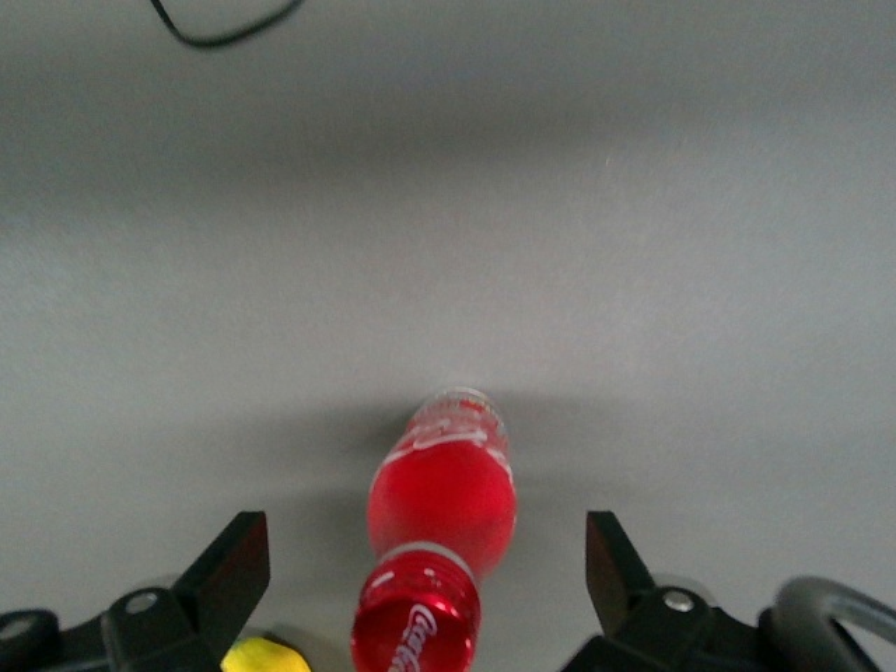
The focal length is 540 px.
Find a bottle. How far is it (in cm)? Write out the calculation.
Pixel: (443, 497)
Edges: (368, 524), (509, 541)
Size in pixels = √((509 − 368)² + (541 − 524)²) = 142 px
Physical size ≈ 4.4 cm
Depth = focal length × physical size ÷ size in pixels = 540 × 4.4 ÷ 142 = 16.7 cm
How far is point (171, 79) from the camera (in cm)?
28.0
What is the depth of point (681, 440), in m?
0.281
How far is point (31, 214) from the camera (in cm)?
28.9
